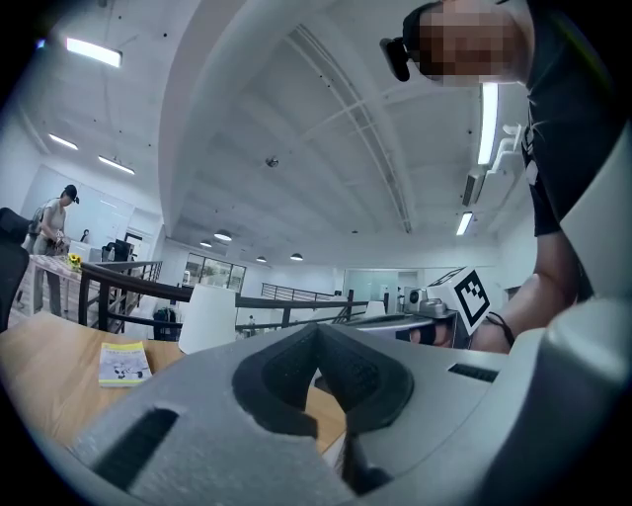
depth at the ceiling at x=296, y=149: 2.65 m
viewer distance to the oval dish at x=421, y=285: can't see any oval dish
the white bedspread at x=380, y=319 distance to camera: no white bedspread in view
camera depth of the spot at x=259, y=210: 4.96 m
